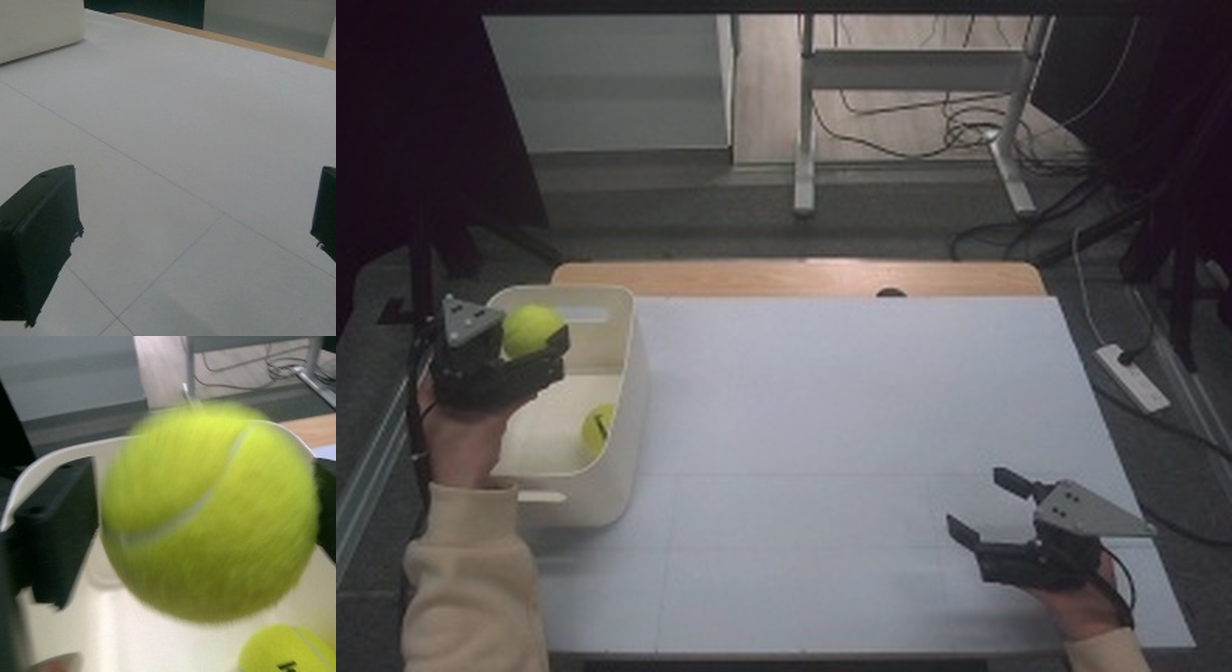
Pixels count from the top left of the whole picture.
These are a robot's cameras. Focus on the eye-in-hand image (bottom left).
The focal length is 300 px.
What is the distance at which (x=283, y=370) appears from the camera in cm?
204.8

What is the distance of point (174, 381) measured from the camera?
203.9 centimetres

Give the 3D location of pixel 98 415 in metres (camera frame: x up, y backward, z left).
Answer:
(0.507, -1.751, 0.393)

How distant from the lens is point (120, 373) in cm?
160.4

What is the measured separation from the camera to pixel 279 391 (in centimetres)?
186.0

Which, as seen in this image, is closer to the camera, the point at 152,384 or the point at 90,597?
the point at 90,597

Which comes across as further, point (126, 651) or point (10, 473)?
point (10, 473)

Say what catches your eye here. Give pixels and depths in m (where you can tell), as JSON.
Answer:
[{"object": "yellow-green tennis ball", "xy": [209, 510]}, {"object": "white bin", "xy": [118, 630], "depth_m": 0.267}]

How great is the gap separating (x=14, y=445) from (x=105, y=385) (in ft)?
2.048

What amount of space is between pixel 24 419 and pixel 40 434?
0.107m

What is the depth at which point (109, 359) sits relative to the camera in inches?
60.59

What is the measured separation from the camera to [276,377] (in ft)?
6.515

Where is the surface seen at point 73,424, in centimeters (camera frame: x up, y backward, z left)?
(44.7, -174.3, 53.2)

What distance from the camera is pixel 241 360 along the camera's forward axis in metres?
2.200

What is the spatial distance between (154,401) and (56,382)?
56.9cm

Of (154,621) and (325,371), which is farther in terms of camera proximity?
(325,371)

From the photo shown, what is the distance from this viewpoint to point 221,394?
1.881 meters

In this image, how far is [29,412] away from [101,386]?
40.3 centimetres
